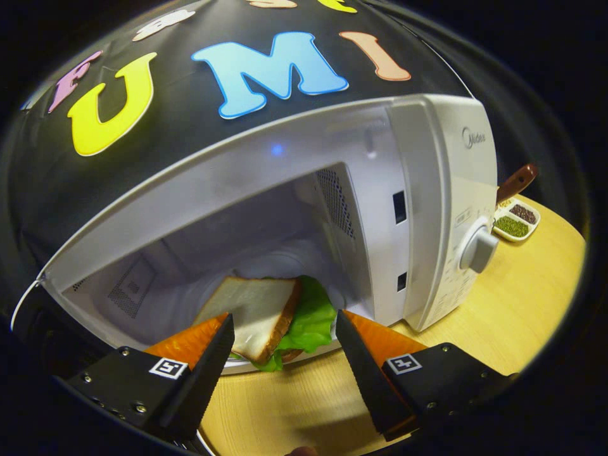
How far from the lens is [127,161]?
33.1 centimetres

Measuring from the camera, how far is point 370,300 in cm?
16.9

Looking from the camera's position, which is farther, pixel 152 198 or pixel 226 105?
pixel 226 105

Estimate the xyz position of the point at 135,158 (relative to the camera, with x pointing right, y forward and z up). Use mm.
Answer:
(-395, 334, 197)

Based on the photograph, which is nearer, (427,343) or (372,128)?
(372,128)

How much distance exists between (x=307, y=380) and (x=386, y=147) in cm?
24.5

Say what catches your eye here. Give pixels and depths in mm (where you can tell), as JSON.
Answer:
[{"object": "open white microwave oven", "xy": [433, 209], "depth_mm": 106}, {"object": "white-bread lettuce sandwich", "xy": [268, 313]}]

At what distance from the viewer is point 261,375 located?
17.3cm

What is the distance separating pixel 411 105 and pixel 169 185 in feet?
0.453

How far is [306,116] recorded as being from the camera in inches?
3.50

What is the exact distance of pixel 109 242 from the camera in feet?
0.294

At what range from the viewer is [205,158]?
88mm

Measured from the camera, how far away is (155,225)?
97 millimetres

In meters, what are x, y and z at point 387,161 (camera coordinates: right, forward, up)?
(0.050, 0.106, 0.044)

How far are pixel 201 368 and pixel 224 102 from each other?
50.5cm

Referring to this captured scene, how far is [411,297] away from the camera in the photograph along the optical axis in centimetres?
16.0

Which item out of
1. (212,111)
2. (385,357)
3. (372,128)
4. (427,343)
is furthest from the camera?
(212,111)

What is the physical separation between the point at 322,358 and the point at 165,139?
1.780 feet
